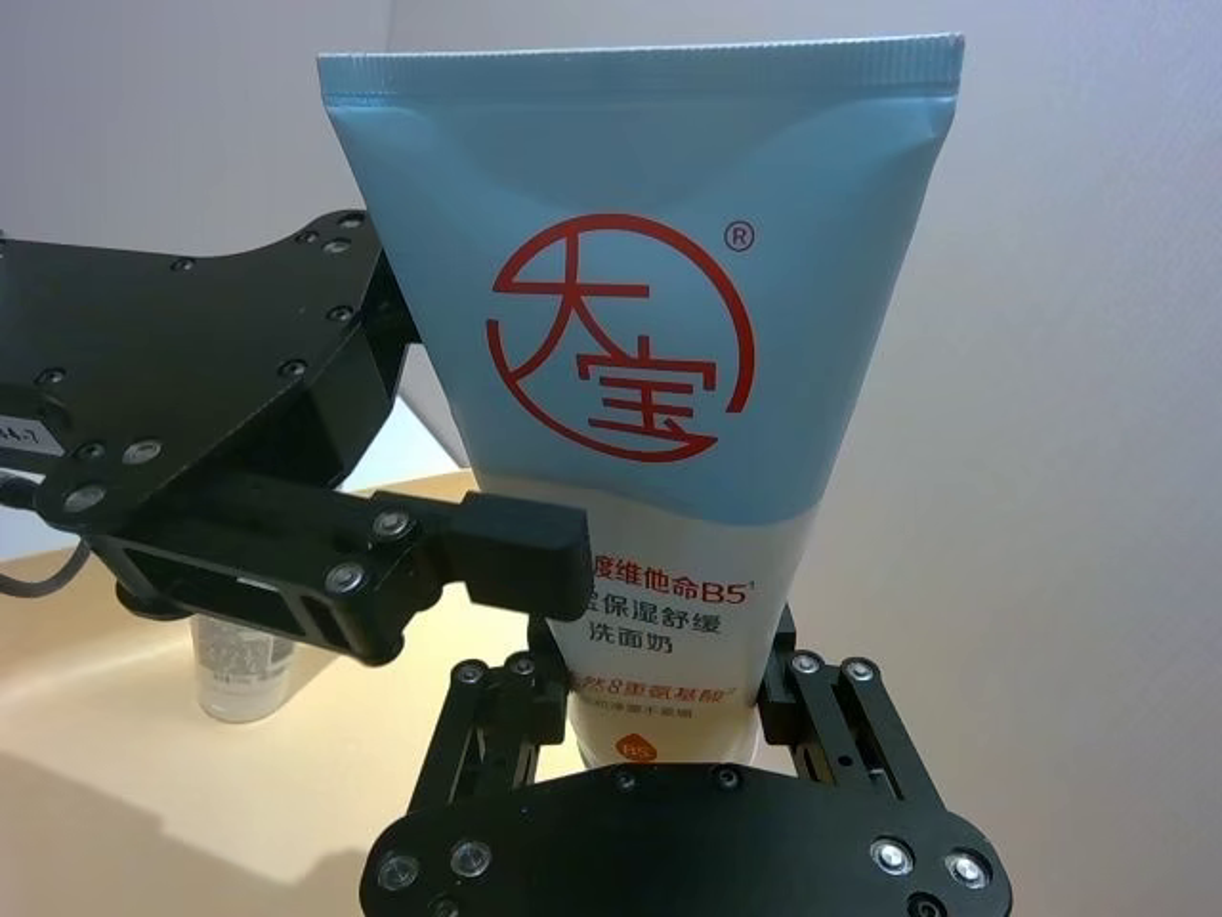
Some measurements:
**Question:** What's the actual width across the red circular logo seen at (642,425) (cm)? Format: JSON
**Answer:** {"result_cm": 3.8}

**Question:** From the camera, how far is the tube seen at (646,243) (cm)? Format: JSON
**Answer:** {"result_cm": 9.5}

**Question:** How far off is the red circular logo seen at (642,425) from whoever took this picture (cm)? Format: JSON
**Answer:** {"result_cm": 11.4}

